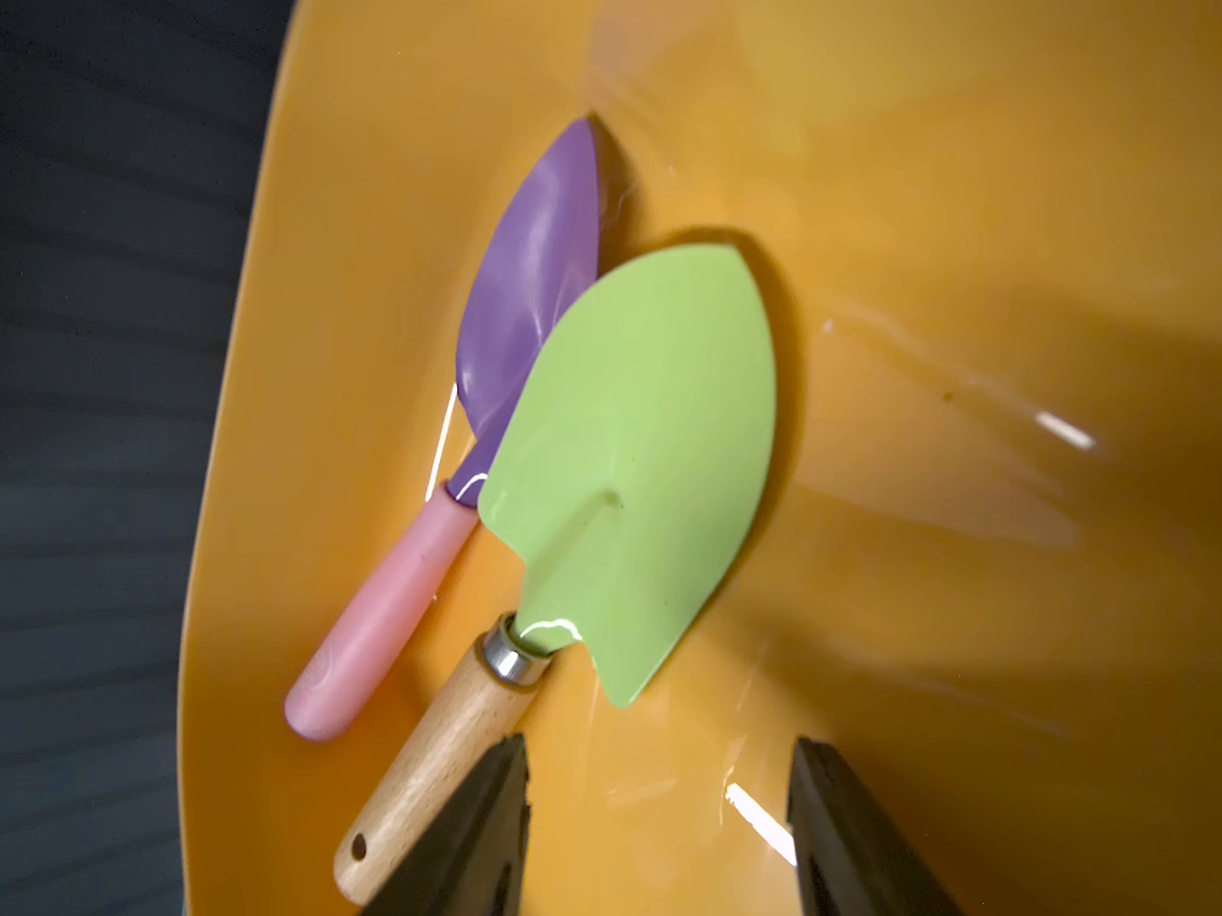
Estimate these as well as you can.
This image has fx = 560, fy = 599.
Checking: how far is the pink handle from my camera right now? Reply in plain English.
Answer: 192 mm, roughly.
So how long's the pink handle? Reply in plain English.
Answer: Somewhere around 99 mm.
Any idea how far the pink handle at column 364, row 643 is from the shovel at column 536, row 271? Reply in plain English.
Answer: Estimated: 133 mm.
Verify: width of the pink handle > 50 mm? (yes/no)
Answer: no
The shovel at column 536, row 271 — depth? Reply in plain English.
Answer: Its depth is about 151 mm.
